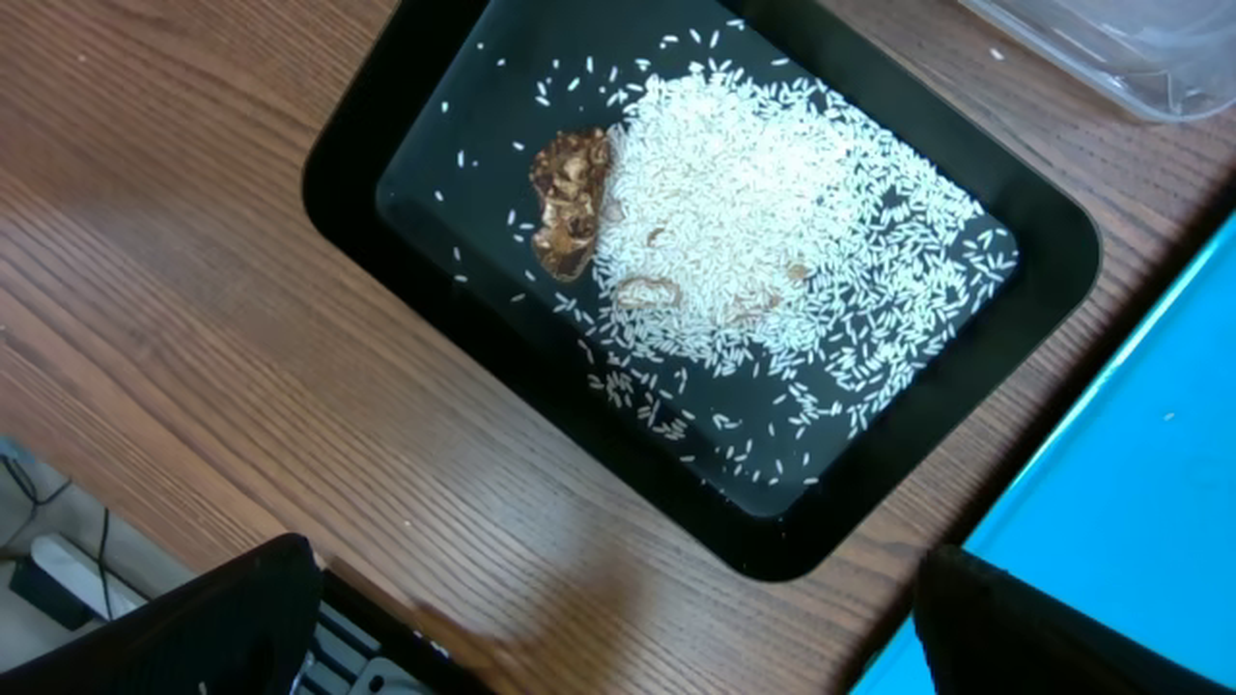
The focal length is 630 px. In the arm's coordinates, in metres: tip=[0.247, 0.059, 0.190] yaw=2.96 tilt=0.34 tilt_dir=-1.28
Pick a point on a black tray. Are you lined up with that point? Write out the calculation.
Black tray: at (769, 528)
Spot straight below the gripper: (687, 361)
Error right in the picture ≈ 0.039 m
Error up in the picture ≈ -0.076 m
Picture right, in the arm's axes = (cos(yaw), sin(yaw)) = (cos(2.96), sin(2.96)) = (-0.984, 0.181)
Picture up, in the arm's axes = (-sin(yaw), cos(yaw)) = (-0.181, -0.984)
Move = error right * picture right + error up * picture up = 0.039 * (-0.984, 0.181) + (-0.076) * (-0.181, -0.984) = (-0.025, 0.082) m
New position = tip + move = (0.247, 0.059) + (-0.025, 0.082) = (0.222, 0.141) m
Length of the move = sqrt((-0.025)^2 + 0.082^2) = 0.086 m
Lined up (within 0.02 m)? 0.086 >= 0.02, so no
